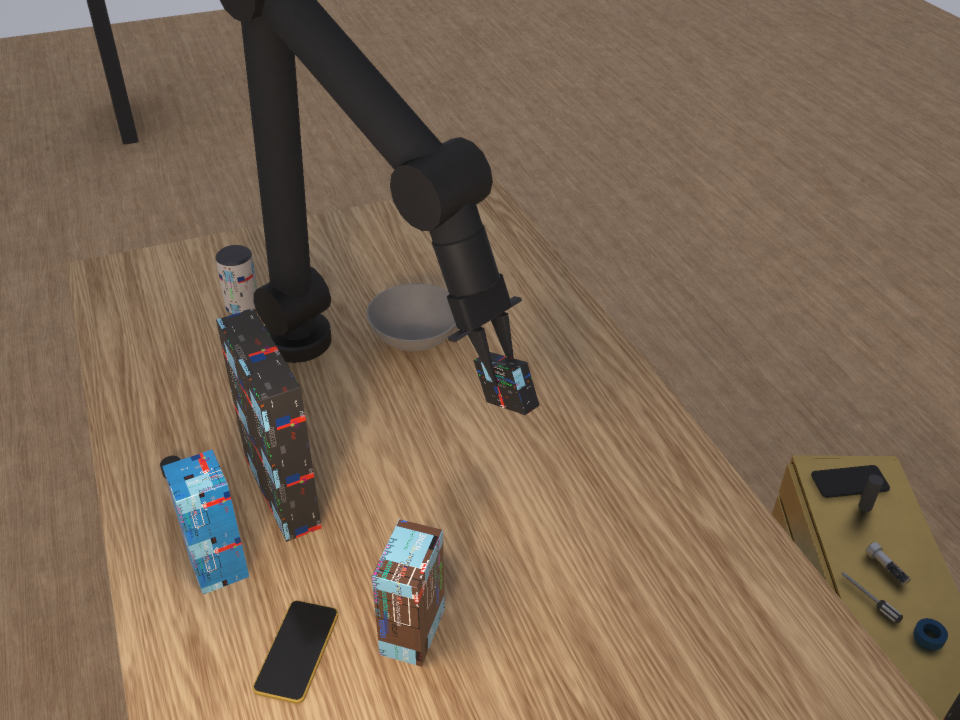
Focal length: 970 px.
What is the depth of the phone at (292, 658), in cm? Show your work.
True size ≈ 14.1 cm
Opposite edges: (276, 699), (314, 604)
Apparent size = √((314 - 276)² + (699 - 604)²) = 102 px
Depth = focal length × true size / apparent size = 970 × 14.1 / 102 = 134.1 cm
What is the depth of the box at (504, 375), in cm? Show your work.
True size ≈ 8.6 cm
Opposite edges: (498, 354), (516, 411)
Apparent size = √((516 - 498)² + (411 - 354)²) = 60 px
Depth = focal length × true size / apparent size = 970 × 8.6 / 60 = 139.0 cm
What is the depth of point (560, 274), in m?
1.95
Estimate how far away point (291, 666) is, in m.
1.26
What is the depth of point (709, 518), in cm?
147.0
